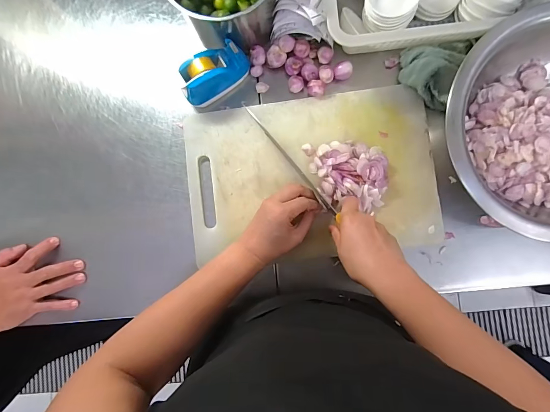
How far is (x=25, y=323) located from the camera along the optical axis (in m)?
0.521

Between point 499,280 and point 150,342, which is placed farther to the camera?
point 499,280

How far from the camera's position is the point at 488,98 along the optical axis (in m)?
0.466

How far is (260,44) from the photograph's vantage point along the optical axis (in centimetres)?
52.1

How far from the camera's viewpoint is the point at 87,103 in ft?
1.792

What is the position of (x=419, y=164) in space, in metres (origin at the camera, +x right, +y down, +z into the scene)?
(0.229, -0.066, 0.498)

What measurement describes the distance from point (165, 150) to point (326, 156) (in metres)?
0.270

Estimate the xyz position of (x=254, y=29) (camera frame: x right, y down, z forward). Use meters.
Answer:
(-0.033, -0.284, 0.505)

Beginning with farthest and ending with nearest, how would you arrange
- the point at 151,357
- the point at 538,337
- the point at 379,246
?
the point at 538,337 → the point at 379,246 → the point at 151,357

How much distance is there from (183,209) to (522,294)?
146.0 cm

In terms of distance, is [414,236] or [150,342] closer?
[150,342]

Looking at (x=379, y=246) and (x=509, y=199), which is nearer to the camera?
(x=379, y=246)

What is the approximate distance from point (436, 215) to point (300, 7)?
37.0 cm

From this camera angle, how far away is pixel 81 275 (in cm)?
52.6

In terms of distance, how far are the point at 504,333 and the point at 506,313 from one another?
83mm

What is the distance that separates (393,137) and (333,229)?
18.1 cm

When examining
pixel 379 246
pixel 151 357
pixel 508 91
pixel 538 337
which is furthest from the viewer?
pixel 538 337

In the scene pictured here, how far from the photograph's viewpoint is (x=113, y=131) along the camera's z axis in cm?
54.2

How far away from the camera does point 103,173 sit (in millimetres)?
545

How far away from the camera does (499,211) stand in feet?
1.389

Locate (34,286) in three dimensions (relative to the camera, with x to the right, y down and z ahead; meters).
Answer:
(-0.389, 0.130, 0.508)

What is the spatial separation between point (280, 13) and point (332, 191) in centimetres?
27.8

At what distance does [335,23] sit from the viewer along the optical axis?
0.432 m
